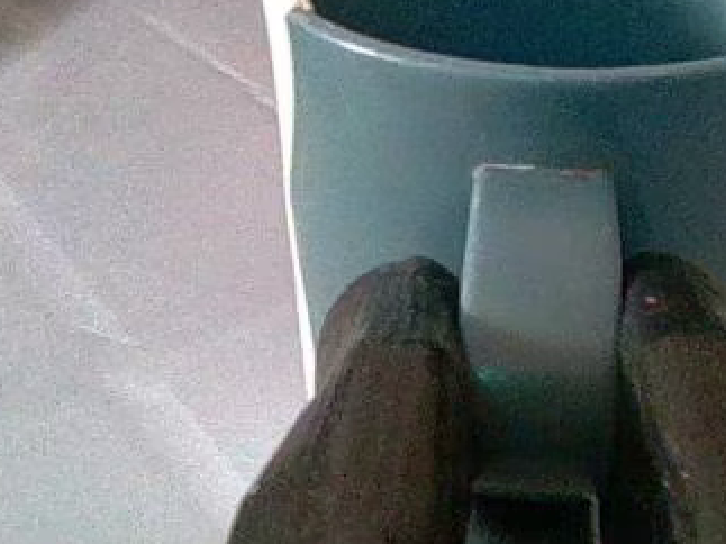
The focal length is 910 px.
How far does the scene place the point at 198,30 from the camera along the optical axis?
0.375 meters

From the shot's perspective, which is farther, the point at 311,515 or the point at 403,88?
the point at 403,88

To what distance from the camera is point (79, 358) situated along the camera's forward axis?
0.191 metres

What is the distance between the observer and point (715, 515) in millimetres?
60

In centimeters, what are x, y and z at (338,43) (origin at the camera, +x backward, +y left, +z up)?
(-10.2, 0.3, 2.6)

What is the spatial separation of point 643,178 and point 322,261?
0.048 m

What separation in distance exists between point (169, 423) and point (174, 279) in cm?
4.9

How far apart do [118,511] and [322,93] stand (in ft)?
0.284

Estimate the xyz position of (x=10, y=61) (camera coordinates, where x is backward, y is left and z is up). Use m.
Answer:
(-0.325, 0.120, 0.072)

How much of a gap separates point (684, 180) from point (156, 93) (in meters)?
0.246

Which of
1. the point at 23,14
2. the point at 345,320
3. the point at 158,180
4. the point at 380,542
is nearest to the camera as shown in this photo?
the point at 380,542

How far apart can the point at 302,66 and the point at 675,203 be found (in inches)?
1.85

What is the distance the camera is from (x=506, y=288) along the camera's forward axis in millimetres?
82

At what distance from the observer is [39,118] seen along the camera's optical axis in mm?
288

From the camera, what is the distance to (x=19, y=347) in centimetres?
19.3

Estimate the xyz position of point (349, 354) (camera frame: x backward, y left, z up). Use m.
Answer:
(-0.075, 0.001, -0.007)

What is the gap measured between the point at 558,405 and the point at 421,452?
0.055ft

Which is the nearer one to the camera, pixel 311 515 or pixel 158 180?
pixel 311 515

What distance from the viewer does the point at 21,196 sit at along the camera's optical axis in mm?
245

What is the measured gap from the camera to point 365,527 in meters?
0.061

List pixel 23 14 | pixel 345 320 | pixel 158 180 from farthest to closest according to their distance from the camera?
pixel 23 14, pixel 158 180, pixel 345 320

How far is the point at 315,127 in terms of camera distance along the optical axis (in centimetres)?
11.3

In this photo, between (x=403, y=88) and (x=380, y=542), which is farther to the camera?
(x=403, y=88)
